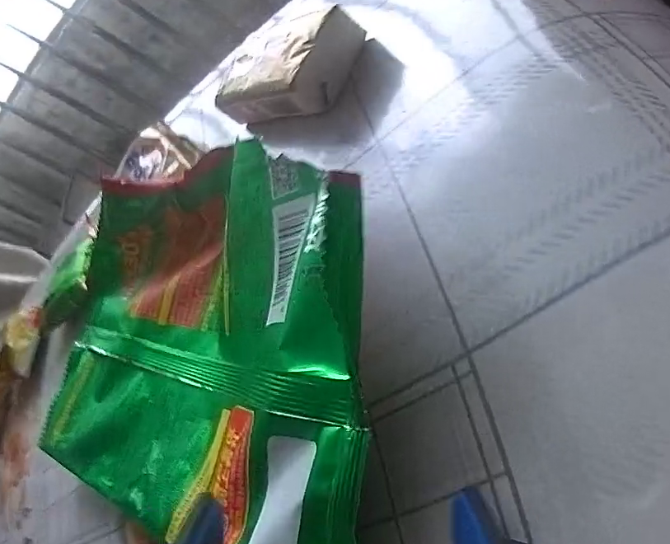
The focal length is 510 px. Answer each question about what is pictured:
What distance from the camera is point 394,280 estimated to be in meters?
0.150

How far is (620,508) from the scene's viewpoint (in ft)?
0.275

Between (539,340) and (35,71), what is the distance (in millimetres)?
2043

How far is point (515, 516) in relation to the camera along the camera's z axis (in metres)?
0.098

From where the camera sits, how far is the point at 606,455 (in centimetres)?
9.1

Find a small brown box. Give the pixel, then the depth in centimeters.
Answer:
(298,58), 21.3 centimeters

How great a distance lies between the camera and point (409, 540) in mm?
111

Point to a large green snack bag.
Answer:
(229, 350)

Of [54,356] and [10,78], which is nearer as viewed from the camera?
[54,356]

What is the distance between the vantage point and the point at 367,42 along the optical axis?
0.222 metres

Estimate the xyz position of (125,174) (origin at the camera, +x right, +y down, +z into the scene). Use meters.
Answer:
(-0.129, -0.066, 0.295)

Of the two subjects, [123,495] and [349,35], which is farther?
[349,35]

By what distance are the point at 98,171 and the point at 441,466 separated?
2193mm

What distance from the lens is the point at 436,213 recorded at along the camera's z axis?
0.496 ft

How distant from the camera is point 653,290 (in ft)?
0.326

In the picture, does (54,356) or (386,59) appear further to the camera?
(54,356)

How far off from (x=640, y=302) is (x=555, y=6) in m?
0.123

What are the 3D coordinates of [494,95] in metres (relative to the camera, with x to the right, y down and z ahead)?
(0.052, -0.061, 0.157)

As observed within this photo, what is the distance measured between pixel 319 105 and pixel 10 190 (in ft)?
7.207
